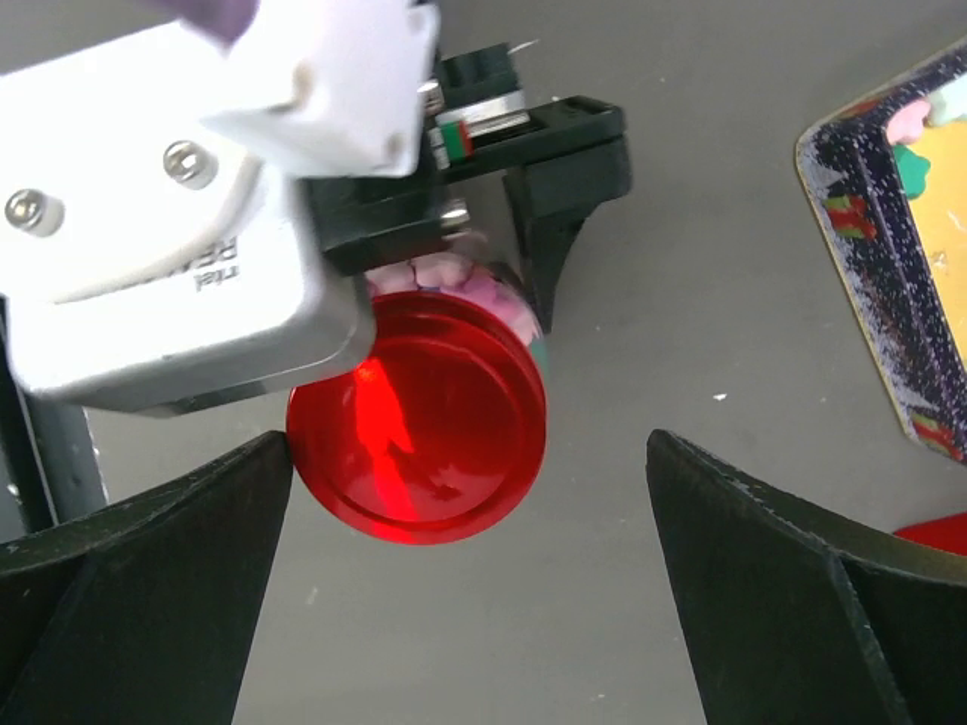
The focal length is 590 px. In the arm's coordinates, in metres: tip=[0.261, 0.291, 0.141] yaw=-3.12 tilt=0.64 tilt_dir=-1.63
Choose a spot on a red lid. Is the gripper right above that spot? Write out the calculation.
Red lid: at (417, 444)
Where the gripper would land: (468, 447)
Offset right in the image: about -0.013 m
Offset up in the image: about 0.001 m
Image right, in the arm's axes = (cos(yaw), sin(yaw)) = (cos(-3.12), sin(-3.12)) = (-1.000, -0.022)
Image up, in the arm's axes = (-sin(yaw), cos(yaw)) = (0.022, -1.000)
Move = offset right * image right + offset up * image up = -0.013 * (-1.000, -0.022) + 0.001 * (0.022, -1.000) = (0.013, -0.001) m
Target = tip + move = (0.261, 0.291) + (0.013, -0.001) = (0.274, 0.290) m
Length of the move = sqrt(0.013^2 + (-0.001)^2) = 0.013 m
Lined up (within 0.02 m)? 0.013 < 0.02, so yes
